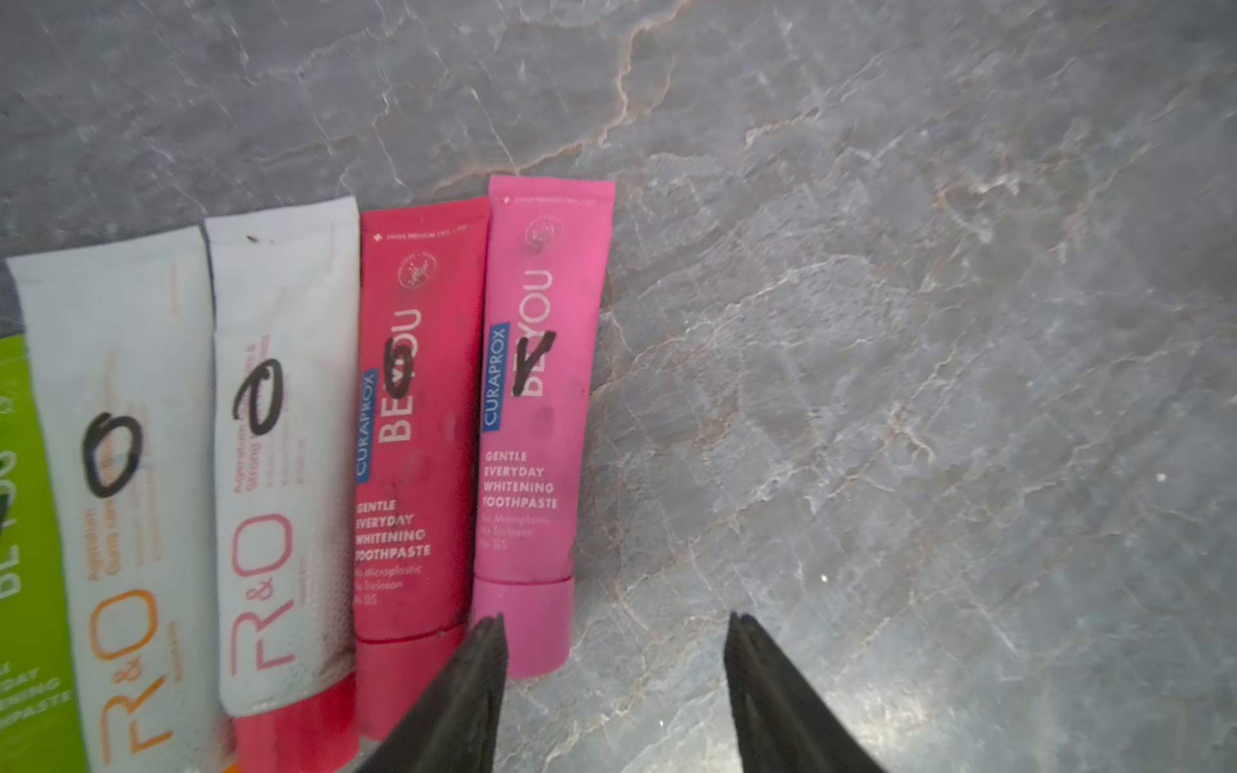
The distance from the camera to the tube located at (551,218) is 15cm.
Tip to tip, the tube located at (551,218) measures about 15cm.
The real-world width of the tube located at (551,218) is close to 3cm.
